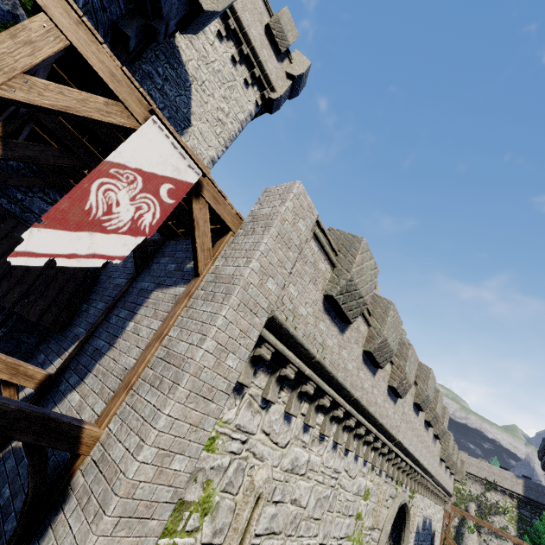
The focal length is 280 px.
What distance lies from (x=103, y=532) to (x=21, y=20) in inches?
335

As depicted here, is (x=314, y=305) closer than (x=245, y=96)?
Yes

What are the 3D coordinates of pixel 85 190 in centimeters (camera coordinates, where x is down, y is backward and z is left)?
(-106, -356, 241)

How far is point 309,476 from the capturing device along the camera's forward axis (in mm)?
7320

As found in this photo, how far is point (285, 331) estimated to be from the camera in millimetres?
5448

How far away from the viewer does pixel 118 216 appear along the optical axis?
386cm

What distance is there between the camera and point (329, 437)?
7641 millimetres

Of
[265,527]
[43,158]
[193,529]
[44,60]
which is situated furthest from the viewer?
[265,527]

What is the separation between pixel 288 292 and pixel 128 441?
3.41m

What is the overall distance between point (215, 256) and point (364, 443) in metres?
8.79

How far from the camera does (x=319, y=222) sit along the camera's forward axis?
6.28m

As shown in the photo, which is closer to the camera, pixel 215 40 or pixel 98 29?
pixel 98 29

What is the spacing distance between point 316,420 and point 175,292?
5.16 meters

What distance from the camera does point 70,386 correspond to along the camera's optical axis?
5.31 m

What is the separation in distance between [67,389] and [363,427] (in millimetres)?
8245

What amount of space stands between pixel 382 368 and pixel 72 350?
860 centimetres

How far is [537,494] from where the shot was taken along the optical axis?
43.4m

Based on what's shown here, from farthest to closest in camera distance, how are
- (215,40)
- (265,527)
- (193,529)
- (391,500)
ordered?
1. (391,500)
2. (215,40)
3. (265,527)
4. (193,529)

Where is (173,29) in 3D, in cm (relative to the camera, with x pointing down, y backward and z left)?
(-846, -961, 345)

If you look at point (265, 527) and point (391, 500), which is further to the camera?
point (391, 500)

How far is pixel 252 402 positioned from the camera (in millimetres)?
5568

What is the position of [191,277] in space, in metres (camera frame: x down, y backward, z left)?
(0.10, -5.48, 1.61)

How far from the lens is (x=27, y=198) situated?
7.40 meters
